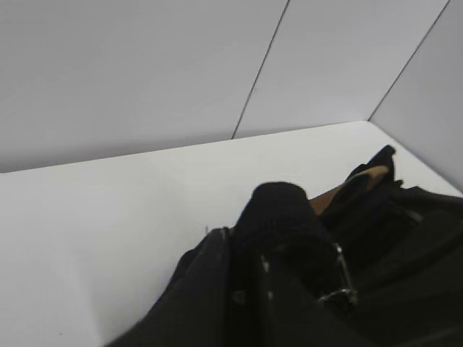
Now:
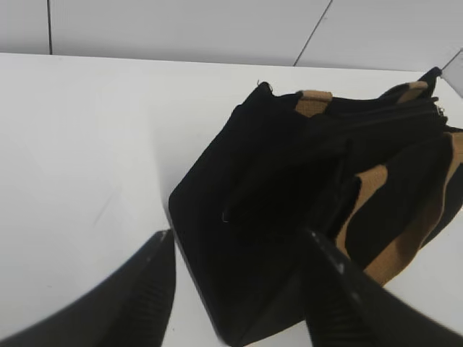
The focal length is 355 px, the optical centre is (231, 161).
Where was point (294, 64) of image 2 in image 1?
[233, 136]
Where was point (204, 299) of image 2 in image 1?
out of view
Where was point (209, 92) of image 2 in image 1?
[146, 191]
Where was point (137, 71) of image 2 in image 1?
[53, 184]
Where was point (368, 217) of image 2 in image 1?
out of view
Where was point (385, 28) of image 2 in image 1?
[315, 88]
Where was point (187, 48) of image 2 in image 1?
[113, 142]
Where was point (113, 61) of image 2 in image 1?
[22, 176]
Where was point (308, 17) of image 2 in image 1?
[239, 91]
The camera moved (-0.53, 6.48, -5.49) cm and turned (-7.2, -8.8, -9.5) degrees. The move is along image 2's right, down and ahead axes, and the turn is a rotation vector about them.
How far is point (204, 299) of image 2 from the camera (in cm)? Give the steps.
Match in image 1: out of view, so can't triangulate
Depth ≈ 30.1 cm
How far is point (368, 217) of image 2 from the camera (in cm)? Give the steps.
Match in image 1: out of view, so can't triangulate
Depth ≈ 27.6 cm
